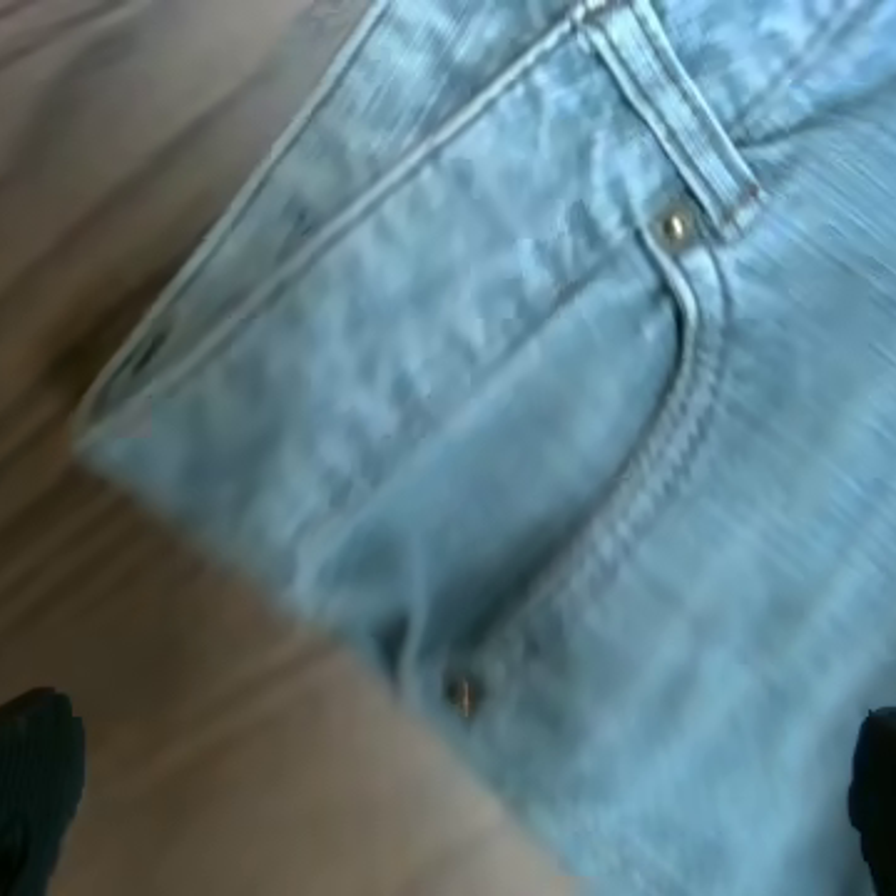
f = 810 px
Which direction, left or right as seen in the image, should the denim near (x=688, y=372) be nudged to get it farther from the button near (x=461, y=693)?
right
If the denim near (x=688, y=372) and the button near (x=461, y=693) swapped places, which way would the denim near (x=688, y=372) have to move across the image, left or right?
left
